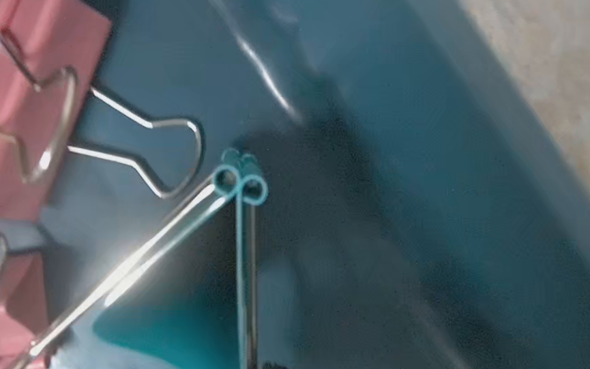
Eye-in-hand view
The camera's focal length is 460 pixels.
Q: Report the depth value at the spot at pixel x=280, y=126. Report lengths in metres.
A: Approximately 0.120m.
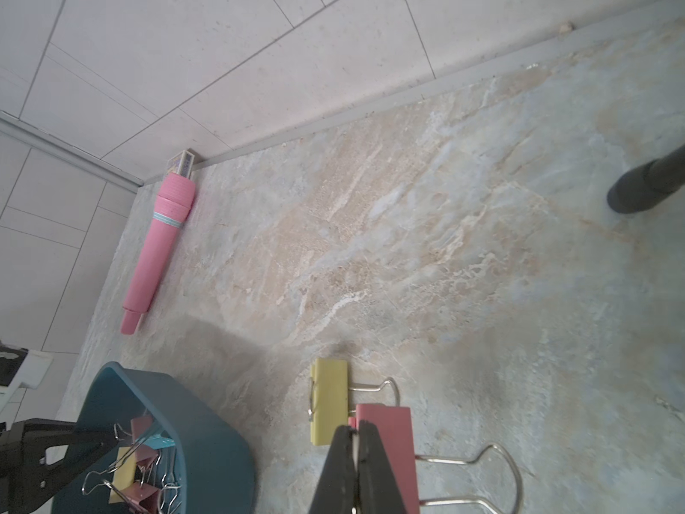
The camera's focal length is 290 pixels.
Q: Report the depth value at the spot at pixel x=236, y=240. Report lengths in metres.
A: Approximately 0.363m.
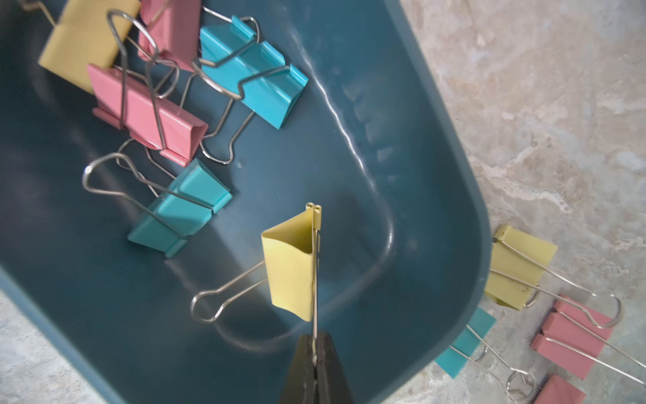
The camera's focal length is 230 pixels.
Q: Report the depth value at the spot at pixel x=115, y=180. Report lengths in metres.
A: Approximately 0.130m.
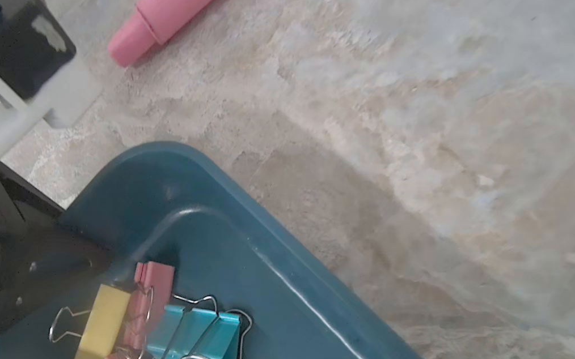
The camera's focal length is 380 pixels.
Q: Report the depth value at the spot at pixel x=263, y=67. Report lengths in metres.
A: Approximately 0.288m.
